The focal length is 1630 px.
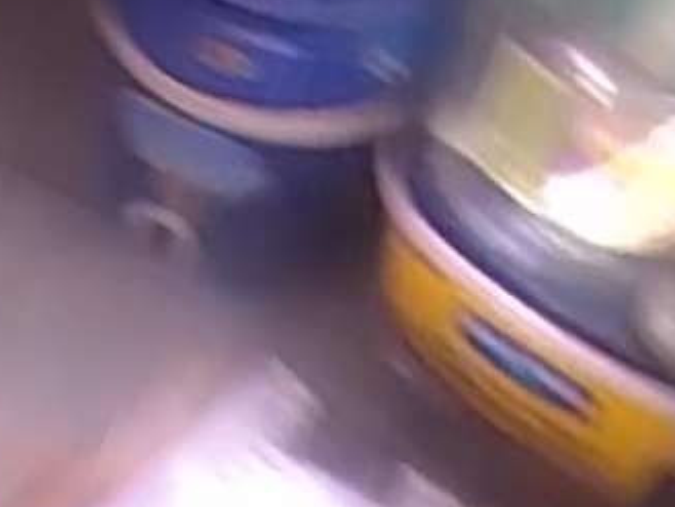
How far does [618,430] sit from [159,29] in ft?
0.893

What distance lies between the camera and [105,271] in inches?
34.07

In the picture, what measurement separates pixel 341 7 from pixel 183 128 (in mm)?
102

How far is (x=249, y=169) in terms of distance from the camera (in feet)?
2.590

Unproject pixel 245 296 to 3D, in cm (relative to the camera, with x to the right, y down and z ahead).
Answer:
(-4.8, 2.2, 84.6)

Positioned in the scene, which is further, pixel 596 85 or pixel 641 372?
pixel 641 372

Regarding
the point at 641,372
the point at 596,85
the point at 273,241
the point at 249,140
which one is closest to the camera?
the point at 596,85

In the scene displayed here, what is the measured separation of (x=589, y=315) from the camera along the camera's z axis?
2.265 ft

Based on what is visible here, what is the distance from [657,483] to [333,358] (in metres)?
0.164

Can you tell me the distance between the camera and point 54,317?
84.2 cm

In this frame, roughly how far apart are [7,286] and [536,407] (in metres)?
0.290

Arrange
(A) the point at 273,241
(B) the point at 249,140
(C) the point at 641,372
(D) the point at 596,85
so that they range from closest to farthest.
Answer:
(D) the point at 596,85 → (C) the point at 641,372 → (B) the point at 249,140 → (A) the point at 273,241

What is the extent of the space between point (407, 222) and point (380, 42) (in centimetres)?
8.9

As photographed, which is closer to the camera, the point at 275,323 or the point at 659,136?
the point at 659,136

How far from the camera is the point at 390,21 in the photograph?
2.447 feet

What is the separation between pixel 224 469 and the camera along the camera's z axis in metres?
0.738

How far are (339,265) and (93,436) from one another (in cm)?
19.3

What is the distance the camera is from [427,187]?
72.7 cm

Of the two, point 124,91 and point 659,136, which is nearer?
point 659,136

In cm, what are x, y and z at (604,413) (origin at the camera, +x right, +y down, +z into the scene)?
(11.3, 6.8, 72.3)

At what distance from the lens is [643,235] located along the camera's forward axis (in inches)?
26.44

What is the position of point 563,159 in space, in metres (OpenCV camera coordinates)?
(0.087, -0.037, 0.646)

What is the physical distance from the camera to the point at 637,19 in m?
0.753
